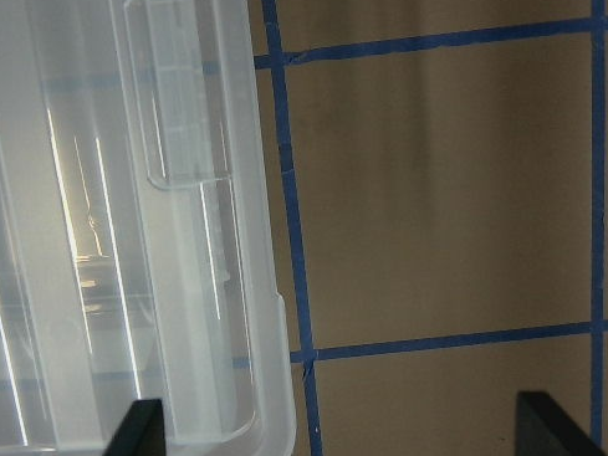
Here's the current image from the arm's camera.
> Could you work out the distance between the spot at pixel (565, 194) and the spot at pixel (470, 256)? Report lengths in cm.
Somewhere around 8.7 cm.
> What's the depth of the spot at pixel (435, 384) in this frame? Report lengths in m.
Its depth is about 0.493 m.
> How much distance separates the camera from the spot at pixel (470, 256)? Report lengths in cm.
46.5 cm.
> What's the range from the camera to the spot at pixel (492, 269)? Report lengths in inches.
That's 18.4 in.
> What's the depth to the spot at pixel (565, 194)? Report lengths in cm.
45.3 cm.
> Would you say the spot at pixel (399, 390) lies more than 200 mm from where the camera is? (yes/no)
yes
